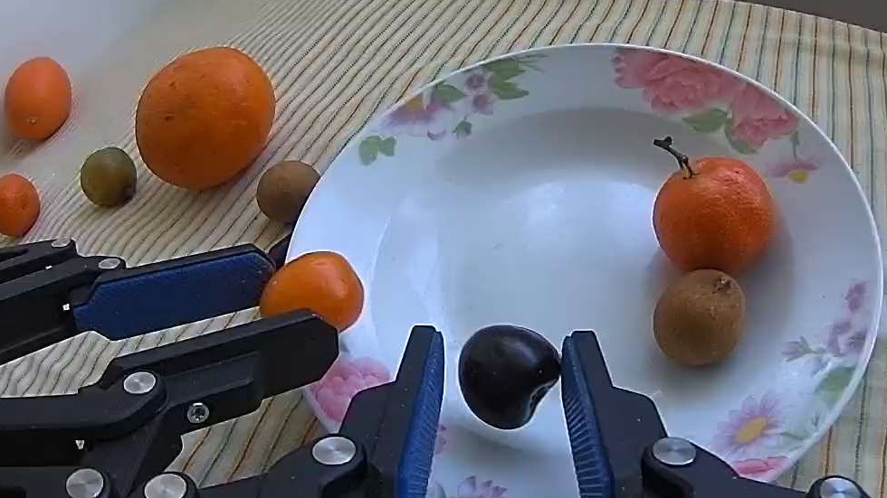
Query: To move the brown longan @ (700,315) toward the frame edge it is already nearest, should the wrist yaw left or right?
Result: Left
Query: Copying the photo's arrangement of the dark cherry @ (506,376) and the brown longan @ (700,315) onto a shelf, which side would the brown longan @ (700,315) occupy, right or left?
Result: Right
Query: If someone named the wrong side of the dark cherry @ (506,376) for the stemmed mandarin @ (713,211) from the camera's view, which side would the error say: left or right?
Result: Left
